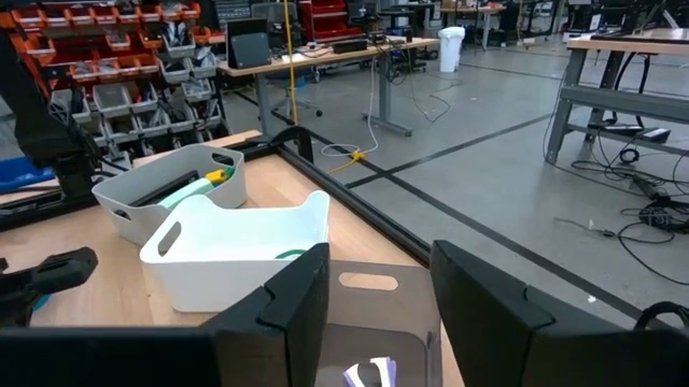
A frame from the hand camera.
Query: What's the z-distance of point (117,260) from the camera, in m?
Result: Approx. 0.5 metres.
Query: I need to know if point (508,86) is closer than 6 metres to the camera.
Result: Yes.
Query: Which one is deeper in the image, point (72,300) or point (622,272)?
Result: Point (622,272).
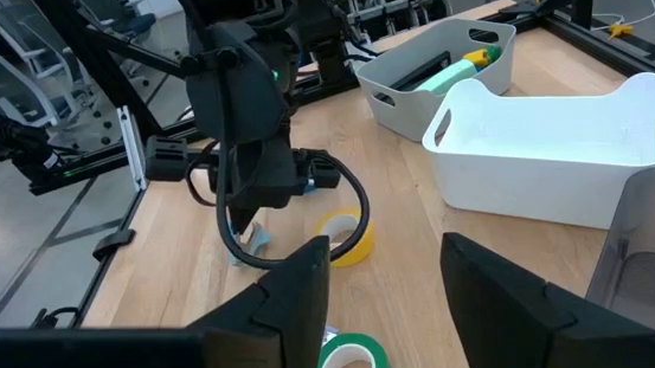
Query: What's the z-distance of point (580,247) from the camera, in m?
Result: Approx. 0.3 metres.
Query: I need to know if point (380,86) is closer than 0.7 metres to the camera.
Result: Yes.
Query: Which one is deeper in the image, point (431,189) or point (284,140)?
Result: Point (431,189).
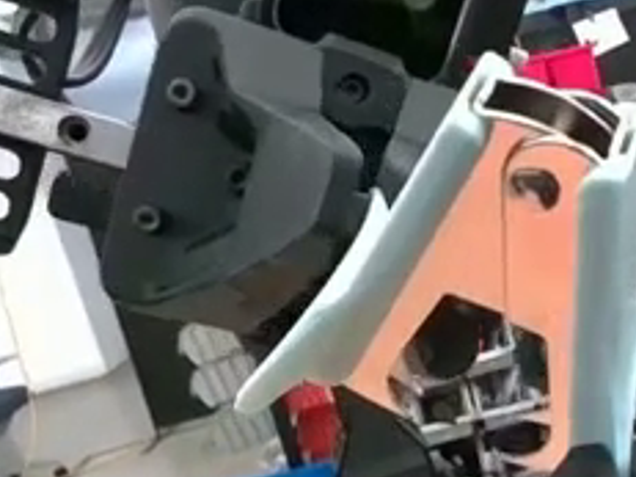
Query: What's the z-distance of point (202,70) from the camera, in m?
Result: Approx. 0.2 metres.
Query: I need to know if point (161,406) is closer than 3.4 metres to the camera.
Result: No.
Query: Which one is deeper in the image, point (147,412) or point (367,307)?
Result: Point (147,412).
